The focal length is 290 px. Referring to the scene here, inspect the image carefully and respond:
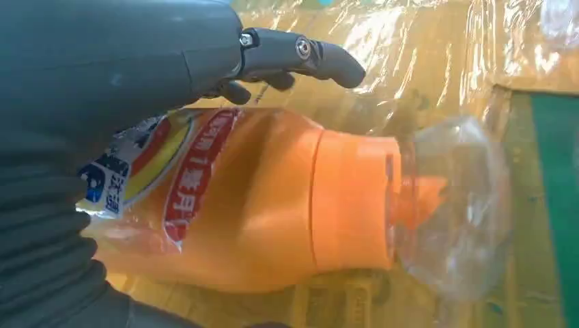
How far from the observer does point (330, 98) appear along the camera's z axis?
188mm

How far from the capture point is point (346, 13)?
242 millimetres

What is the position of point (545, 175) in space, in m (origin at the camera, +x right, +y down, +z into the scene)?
(0.114, 0.005, 0.131)

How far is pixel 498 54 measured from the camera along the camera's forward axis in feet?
0.576

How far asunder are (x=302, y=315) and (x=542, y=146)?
13.7cm

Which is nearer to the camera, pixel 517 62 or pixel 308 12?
pixel 517 62

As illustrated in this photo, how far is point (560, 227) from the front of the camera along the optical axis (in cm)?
11.8

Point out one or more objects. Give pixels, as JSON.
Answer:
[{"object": "bottle", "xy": [225, 205]}]

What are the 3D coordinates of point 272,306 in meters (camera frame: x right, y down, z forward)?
(-0.009, 0.060, 0.125)

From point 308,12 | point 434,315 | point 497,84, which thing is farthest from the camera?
point 308,12

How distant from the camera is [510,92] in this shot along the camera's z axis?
6.24 inches

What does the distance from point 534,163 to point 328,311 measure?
0.383 feet

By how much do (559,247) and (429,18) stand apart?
0.170m

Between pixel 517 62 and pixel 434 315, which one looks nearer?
pixel 434 315

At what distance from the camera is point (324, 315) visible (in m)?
0.119

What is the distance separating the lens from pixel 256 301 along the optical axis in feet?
0.419

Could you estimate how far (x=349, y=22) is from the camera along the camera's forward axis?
0.233m

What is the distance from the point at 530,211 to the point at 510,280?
0.033 metres
